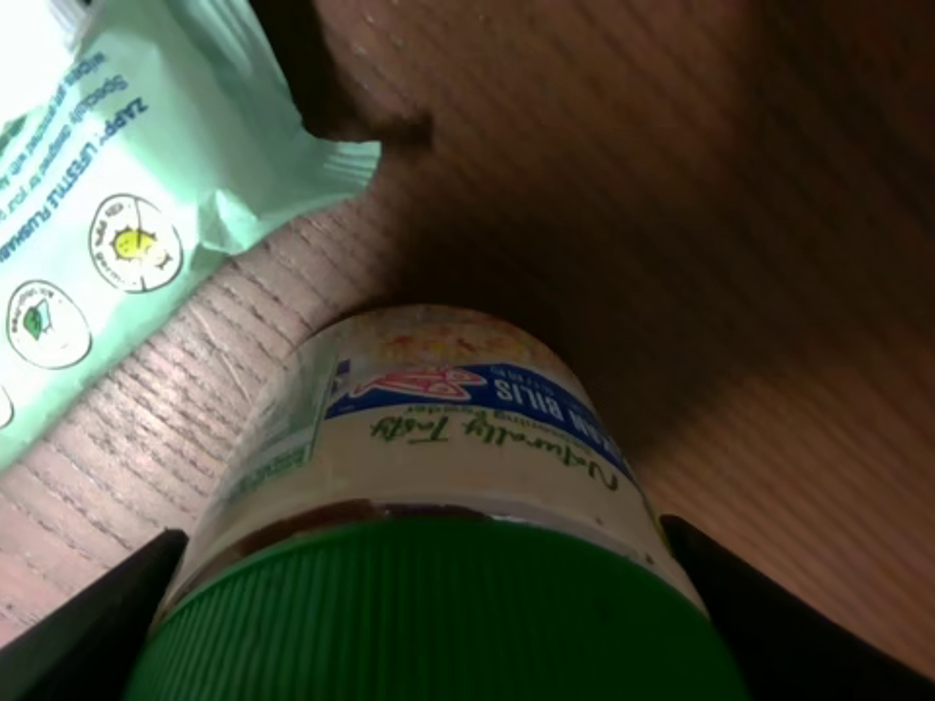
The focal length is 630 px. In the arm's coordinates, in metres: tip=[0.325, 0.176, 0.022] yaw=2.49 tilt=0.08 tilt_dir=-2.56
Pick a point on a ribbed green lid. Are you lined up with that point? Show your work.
Ribbed green lid: pixel (431, 606)
Where the gripper would land: (406, 461)
Error right in the image ≈ 0.002 m
Error up in the image ≈ 0.024 m (as if seen from straight overhead; perspective puts the point's pixel below the landing spot)
Image right, in the arm's axes = (cos(yaw), sin(yaw)) = (cos(2.49), sin(2.49)) = (-0.795, 0.606)
Image up, in the arm's axes = (-sin(yaw), cos(yaw)) = (-0.606, -0.795)
Move = error right * image right + error up * image up = 0.002 * (-0.795, 0.606) + 0.024 * (-0.606, -0.795) = (-0.016, -0.018) m
New position = tip + move = (0.325, 0.176) + (-0.016, -0.018) = (0.309, 0.158) m
Length of the move = sqrt((-0.016)^2 + (-0.018)^2) = 0.024 m
Lined up (within 0.02 m)? 0.024 >= 0.02, so no
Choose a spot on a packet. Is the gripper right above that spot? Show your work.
Packet: pixel (141, 178)
Where the gripper would land: (406, 461)
Error right in the image ≈ -0.033 m
Error up in the image ≈ 0.058 m
Image right, in the arm's axes = (cos(yaw), sin(yaw)) = (cos(2.49), sin(2.49)) = (-0.795, 0.606)
Image up, in the arm's axes = (-sin(yaw), cos(yaw)) = (-0.606, -0.795)
Move = error right * image right + error up * image up = -0.033 * (-0.795, 0.606) + 0.058 * (-0.606, -0.795) = (-0.009, -0.066) m
New position = tip + move = (0.325, 0.176) + (-0.009, -0.066) = (0.316, 0.110) m
Length of the move = sqrt((-0.009)^2 + (-0.066)^2) = 0.067 m
Lined up (within 0.02 m)? 0.067 >= 0.02, so no
